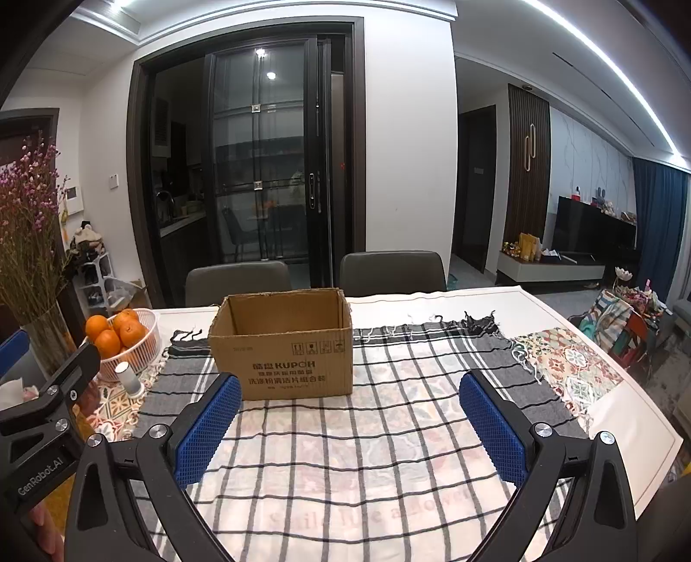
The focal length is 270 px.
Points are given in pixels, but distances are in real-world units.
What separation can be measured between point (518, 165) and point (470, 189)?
2.853 ft

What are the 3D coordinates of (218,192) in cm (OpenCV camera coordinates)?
(-83.1, -66.9, 144.8)

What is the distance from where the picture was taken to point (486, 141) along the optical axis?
8.177ft

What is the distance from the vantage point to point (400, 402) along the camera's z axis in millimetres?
449

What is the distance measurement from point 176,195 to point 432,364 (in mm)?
3422

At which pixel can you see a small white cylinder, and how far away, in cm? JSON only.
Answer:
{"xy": [130, 381], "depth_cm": 39.7}

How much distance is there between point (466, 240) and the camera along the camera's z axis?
3.312 m

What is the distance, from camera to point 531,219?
245.5 centimetres

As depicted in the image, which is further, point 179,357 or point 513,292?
point 513,292

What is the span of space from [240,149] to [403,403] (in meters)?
1.622

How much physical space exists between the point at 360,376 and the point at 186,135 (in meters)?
3.822

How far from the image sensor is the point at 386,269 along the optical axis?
0.894 metres

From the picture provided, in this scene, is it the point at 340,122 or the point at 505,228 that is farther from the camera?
the point at 505,228

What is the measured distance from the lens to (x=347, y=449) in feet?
1.189

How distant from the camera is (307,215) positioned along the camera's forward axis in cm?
160.4

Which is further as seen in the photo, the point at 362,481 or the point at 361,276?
the point at 361,276

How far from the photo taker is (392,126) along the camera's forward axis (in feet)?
4.311

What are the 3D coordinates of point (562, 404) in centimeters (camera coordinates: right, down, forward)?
(43.7, 21.9, 38.2)
